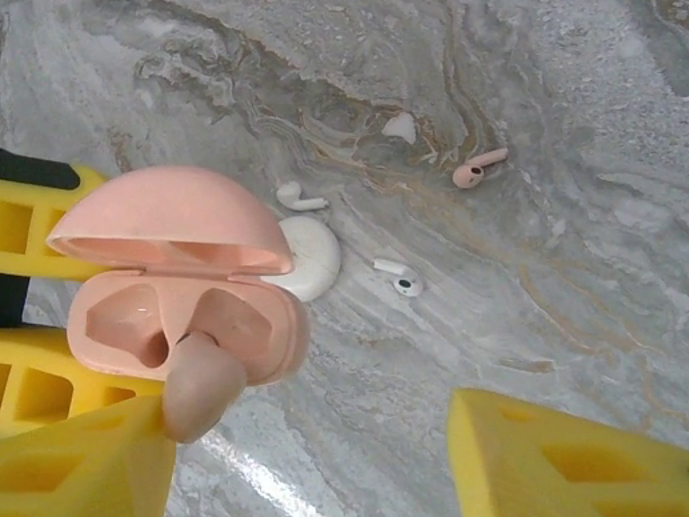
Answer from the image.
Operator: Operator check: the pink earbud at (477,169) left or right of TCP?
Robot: From what I can see, right.
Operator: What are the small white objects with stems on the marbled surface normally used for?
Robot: Listening to audio
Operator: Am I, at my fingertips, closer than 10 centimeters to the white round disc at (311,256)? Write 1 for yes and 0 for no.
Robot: 0
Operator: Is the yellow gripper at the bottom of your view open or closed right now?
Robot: Open
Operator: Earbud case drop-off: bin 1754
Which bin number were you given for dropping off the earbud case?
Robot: Bin 1754
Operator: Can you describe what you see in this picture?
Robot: An open pink earbud case is held by yellow gripper parts with a pink earbud at its slot, above a grey marbled surface where two white earbuds, another pink earbud and a round white object lie.
